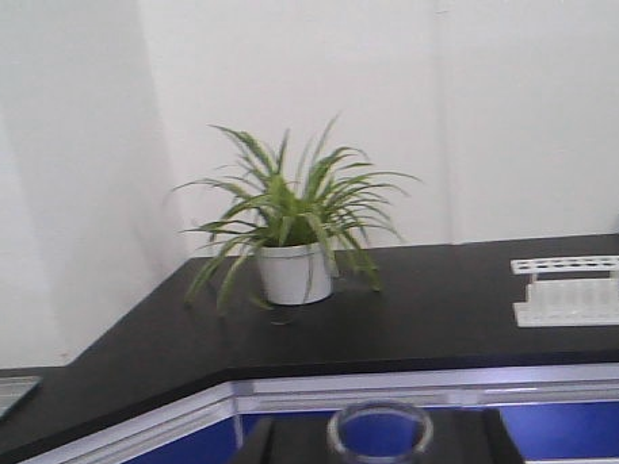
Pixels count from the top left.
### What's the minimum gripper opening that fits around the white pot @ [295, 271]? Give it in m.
0.14 meters.

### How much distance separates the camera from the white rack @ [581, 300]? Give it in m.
1.20 meters.

